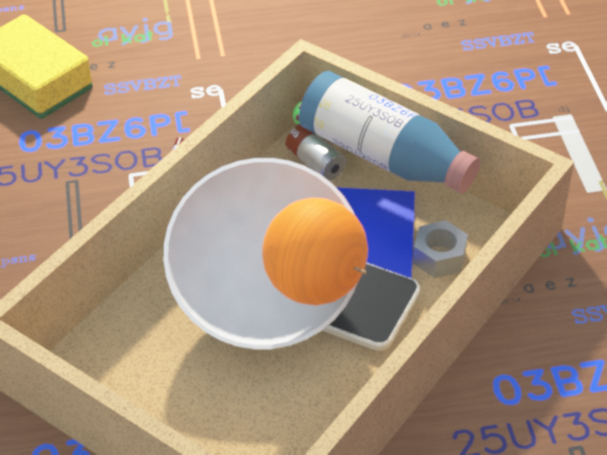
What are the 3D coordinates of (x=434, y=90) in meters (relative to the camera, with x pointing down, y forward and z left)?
(-0.123, 1.183, -0.118)

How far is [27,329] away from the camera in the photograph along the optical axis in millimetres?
945

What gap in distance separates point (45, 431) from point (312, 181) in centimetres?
26.4

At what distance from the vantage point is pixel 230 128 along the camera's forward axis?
106.1cm

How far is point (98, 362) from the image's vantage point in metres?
0.973

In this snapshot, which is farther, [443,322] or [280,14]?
[280,14]

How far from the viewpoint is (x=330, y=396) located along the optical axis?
0.948 m

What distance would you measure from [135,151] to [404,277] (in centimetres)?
27.5

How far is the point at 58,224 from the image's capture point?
1.075 metres

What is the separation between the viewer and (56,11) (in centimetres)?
127.0

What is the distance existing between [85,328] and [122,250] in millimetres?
65

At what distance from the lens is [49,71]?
1.152m

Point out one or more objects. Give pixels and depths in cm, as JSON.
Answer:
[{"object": "battery", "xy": [316, 153], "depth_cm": 109.0}, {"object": "bottle", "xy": [384, 133], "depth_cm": 101.3}]

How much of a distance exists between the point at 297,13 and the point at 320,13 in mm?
22

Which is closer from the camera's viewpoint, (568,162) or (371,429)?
(371,429)

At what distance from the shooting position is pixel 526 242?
99.6 centimetres

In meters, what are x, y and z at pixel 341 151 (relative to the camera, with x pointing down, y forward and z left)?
(-0.065, 1.125, -0.033)

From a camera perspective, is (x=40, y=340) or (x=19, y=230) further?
(x=19, y=230)
